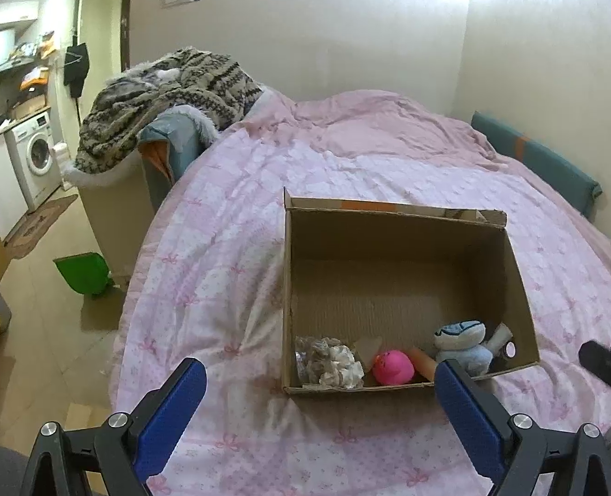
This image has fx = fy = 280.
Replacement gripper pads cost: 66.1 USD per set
Operator: Report the depth value at the pink round soft toy near (395,367). [inches] Just the number.
Robot: 10.9
Operator: Give the 3D distance separating the brown open cardboard box near (515,279) and the surface at (449,162). [inches] Just the number.
Robot: 36.2
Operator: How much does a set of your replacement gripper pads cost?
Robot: 66.1 USD
Operator: i need the depth for the brown open cardboard box near (515,279)
[inches] Just the number.
Robot: 11.0
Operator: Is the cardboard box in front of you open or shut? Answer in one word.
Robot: Open
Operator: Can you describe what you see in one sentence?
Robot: A cardboard box holding a few small items, including a round pink object, sits on a bed with a pink patterned cover, with a furry patterned garment piled at the left and a washing machine in the background.
